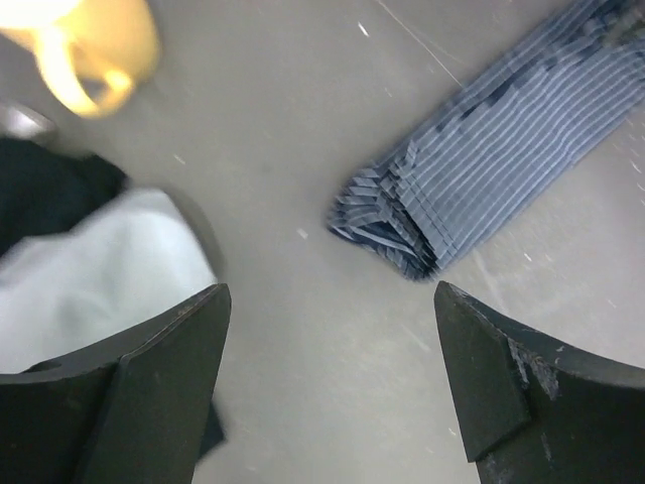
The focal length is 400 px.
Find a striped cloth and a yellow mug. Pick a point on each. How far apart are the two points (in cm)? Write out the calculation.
Striped cloth: pixel (480, 160), depth ≈ 29.2 cm
Yellow mug: pixel (104, 40), depth ≈ 22.7 cm
Gap in the image plane ≈ 25.0 cm
Depth gap = 29.2 − 22.7 = 6.5 cm
Straight-line distance = √(gap in the image plane² + depth gap²) = √(25.0² + 6.5²) = 25.8 cm
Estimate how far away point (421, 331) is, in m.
0.29
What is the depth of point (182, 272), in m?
0.27
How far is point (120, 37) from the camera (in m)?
0.24
